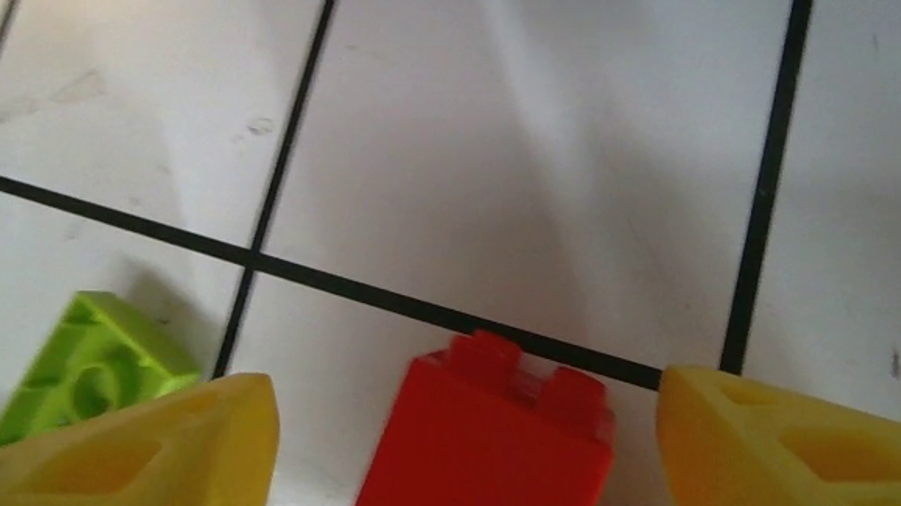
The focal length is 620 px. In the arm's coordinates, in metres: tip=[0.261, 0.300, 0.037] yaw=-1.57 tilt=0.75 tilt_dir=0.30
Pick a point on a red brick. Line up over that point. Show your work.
Red brick: pixel (491, 491)
Going straight down, the gripper lands at: (464, 404)
Error right in the picture: about 0.005 m
Error up in the picture: about -0.011 m
Picture right, in the arm's axes = (cos(yaw), sin(yaw)) = (cos(-1.57), sin(-1.57)) = (0.001, -1.000)
Picture up, in the arm's axes = (-sin(yaw), cos(yaw)) = (1.000, 0.001)
Move = error right * picture right + error up * picture up = 0.005 * (0.001, -1.000) + (-0.011) * (1.000, 0.001) = (-0.011, -0.005) m
Target = tip + move = (0.261, 0.300) + (-0.011, -0.005) = (0.250, 0.295) m
Distance to move = sqrt((-0.011)^2 + (-0.005)^2) = 0.012 m
Lined up before the move (within 0.02 m)? 0.012 < 0.02, so yes
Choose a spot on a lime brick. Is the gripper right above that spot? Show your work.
Lime brick: pixel (85, 381)
Going straight down, the gripper lands at: (464, 404)
Error right in the picture: about -0.089 m
Error up in the picture: about 0.002 m
Picture right, in the arm's axes = (cos(yaw), sin(yaw)) = (cos(-1.57), sin(-1.57)) = (0.001, -1.000)
Picture up, in the arm's axes = (-sin(yaw), cos(yaw)) = (1.000, 0.001)
Move = error right * picture right + error up * picture up = -0.089 * (0.001, -1.000) + 0.002 * (1.000, 0.001) = (0.002, 0.089) m
Target = tip + move = (0.261, 0.300) + (0.002, 0.089) = (0.263, 0.389) m
Distance to move = sqrt(0.002^2 + 0.089^2) = 0.089 m
Lined up (within 0.02 m)? 0.089 >= 0.02, so no
